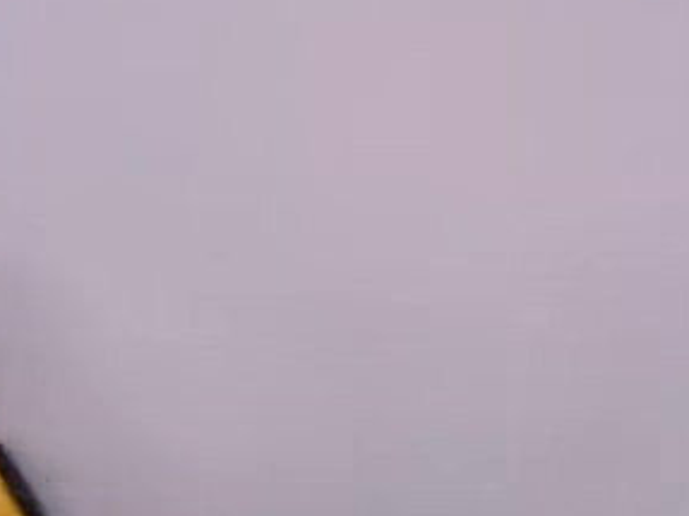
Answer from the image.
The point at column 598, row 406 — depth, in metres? 0.27 metres
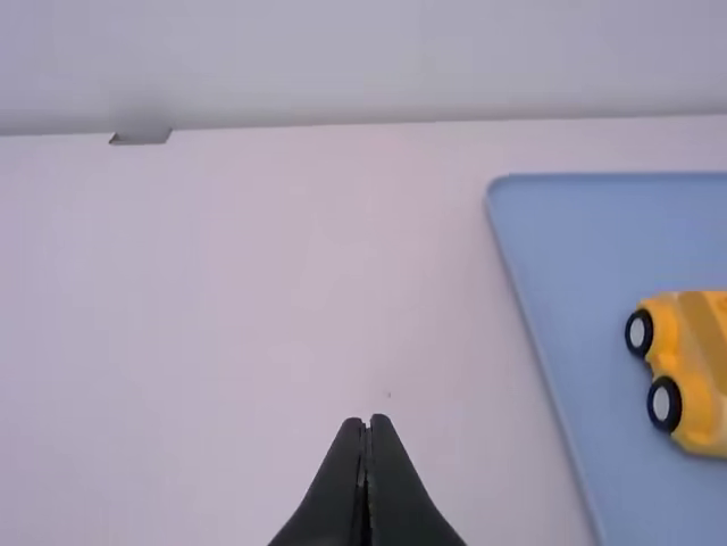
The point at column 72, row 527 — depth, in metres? 0.22 metres
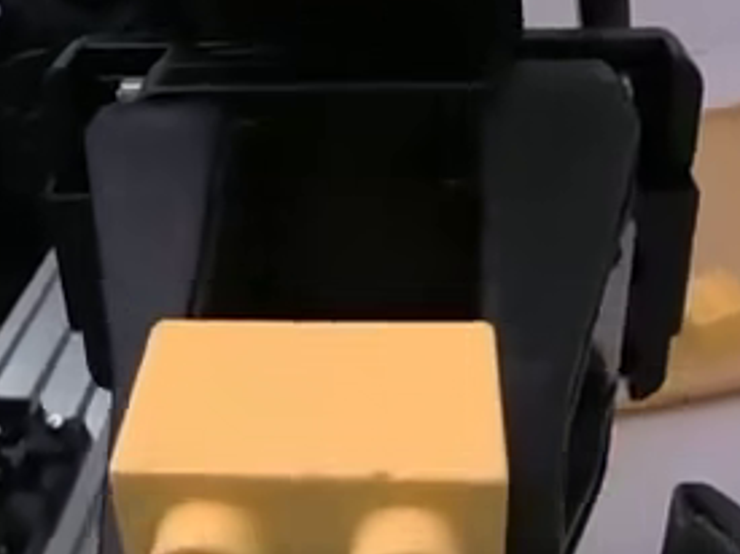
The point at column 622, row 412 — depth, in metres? 0.52 metres
